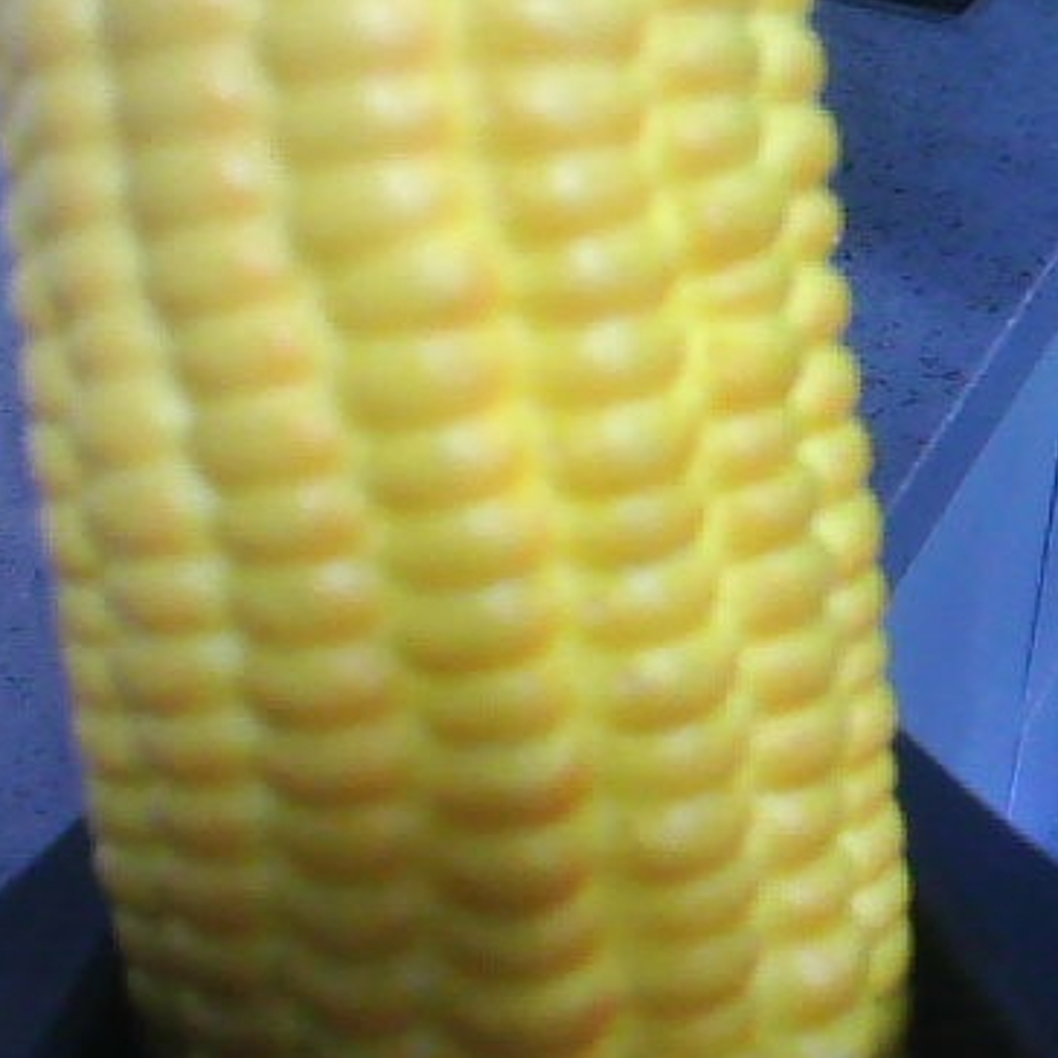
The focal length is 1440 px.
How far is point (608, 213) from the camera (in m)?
0.071
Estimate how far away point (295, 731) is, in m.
0.072
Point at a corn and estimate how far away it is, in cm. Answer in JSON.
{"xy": [420, 143], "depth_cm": 6.8}
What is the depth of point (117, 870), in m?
0.079
